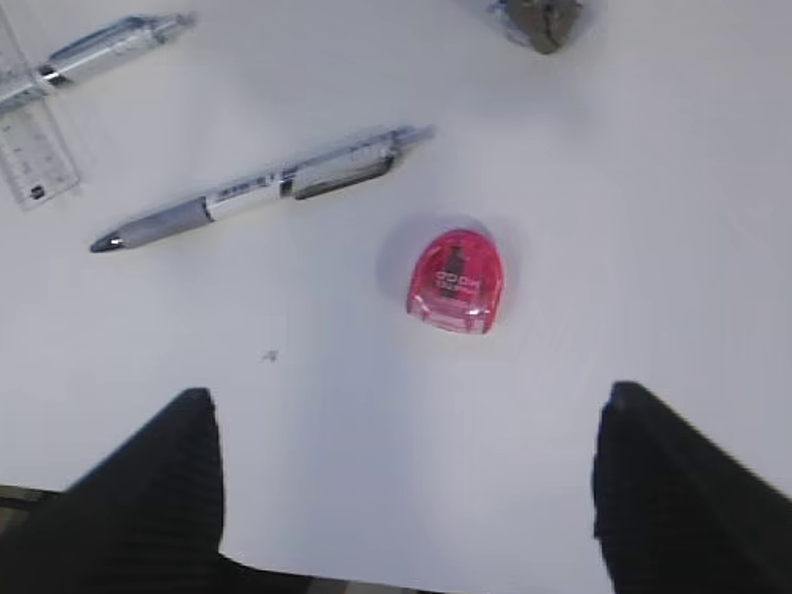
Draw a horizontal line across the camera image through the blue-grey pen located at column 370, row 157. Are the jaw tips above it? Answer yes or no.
No.
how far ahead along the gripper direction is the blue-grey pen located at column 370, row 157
Around 20.0 cm.
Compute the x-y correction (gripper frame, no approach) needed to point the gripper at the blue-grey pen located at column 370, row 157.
0.9 cm to the left; 2.4 cm down.
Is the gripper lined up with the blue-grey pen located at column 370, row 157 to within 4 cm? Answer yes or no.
Yes.
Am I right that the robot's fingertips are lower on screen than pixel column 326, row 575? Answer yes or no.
No.
